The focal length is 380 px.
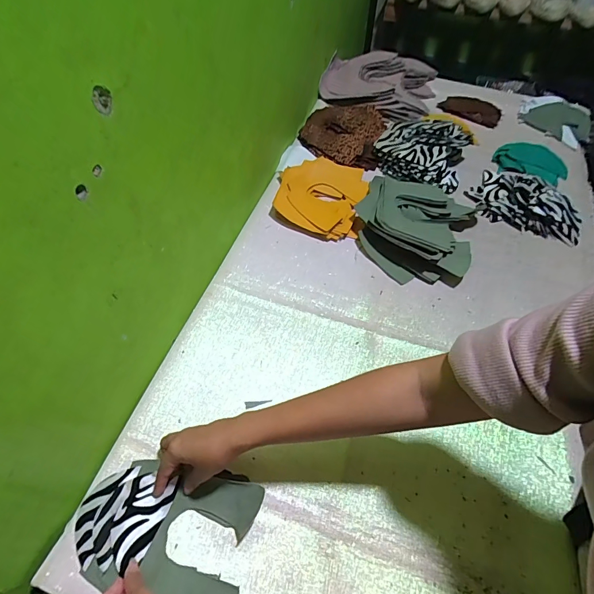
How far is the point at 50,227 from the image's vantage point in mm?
311

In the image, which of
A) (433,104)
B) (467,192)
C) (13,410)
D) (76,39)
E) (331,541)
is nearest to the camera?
(76,39)

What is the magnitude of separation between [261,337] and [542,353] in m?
0.38

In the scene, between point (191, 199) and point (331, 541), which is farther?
point (191, 199)

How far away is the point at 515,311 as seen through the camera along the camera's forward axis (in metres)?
0.60

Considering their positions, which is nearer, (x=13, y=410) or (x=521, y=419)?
(x=521, y=419)

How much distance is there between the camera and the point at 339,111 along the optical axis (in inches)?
32.45

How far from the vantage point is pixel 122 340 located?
1.472 ft

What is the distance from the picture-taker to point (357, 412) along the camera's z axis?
1.222 feet

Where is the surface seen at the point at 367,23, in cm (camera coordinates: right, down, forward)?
(21.8, -84.9, 118.5)

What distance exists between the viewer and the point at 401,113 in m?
0.85

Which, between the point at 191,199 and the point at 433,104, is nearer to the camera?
the point at 191,199

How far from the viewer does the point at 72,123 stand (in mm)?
300

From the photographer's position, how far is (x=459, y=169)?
29.49 inches

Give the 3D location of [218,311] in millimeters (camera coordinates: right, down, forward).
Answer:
(-123, 22, 595)

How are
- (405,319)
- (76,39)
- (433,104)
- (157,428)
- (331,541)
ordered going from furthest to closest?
1. (433,104)
2. (405,319)
3. (157,428)
4. (331,541)
5. (76,39)

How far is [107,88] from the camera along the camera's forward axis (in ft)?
1.06

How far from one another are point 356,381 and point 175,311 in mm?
294

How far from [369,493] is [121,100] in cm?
49.6

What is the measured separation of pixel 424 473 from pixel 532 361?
10.57 inches

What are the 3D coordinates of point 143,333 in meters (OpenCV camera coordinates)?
(-0.196, 0.047, 0.490)

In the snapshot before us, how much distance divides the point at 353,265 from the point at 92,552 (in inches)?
20.11

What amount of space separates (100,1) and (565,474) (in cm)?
67.5
